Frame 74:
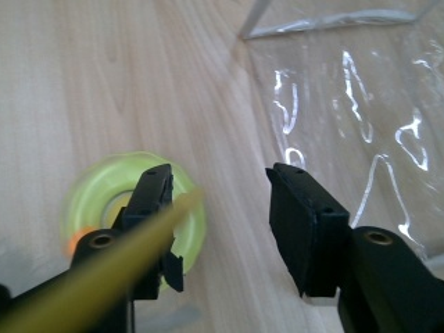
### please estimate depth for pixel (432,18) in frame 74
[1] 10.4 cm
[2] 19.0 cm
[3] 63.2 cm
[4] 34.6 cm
4

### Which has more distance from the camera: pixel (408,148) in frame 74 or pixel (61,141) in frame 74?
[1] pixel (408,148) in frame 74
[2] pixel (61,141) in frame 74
1

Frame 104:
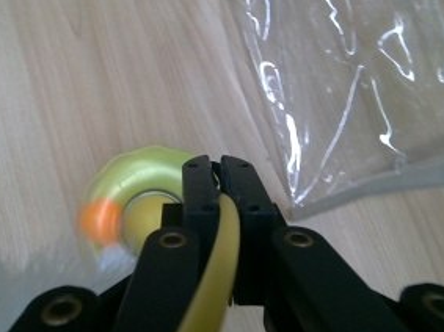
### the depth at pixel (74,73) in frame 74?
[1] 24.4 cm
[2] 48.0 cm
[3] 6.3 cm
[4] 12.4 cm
1

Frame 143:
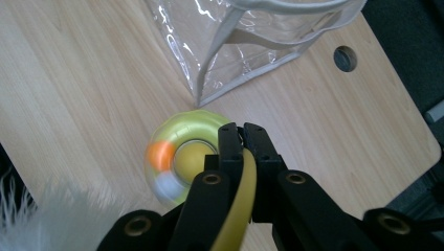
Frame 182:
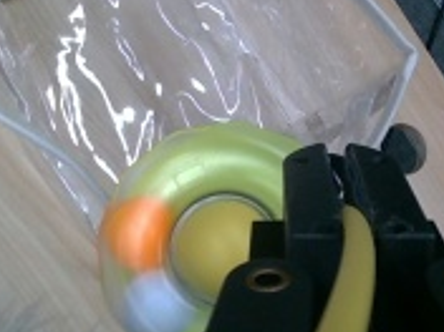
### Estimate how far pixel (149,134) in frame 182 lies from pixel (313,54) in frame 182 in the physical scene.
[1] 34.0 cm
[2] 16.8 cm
2

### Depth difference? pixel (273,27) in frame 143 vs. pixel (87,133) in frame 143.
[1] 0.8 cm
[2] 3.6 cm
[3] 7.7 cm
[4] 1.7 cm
3

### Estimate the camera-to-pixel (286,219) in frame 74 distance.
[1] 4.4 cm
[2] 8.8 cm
2

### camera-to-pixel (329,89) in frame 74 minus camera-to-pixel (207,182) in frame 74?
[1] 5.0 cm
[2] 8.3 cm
1

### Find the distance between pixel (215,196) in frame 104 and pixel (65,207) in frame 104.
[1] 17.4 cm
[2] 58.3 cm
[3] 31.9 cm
1

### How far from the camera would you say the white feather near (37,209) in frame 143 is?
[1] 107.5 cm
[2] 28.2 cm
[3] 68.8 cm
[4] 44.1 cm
2

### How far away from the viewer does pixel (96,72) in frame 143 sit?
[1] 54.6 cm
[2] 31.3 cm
2

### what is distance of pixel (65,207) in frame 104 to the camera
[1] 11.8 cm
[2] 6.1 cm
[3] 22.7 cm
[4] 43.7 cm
3

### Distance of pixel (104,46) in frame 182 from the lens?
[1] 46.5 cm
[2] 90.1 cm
1

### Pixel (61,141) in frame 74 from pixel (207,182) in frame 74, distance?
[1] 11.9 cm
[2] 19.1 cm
1

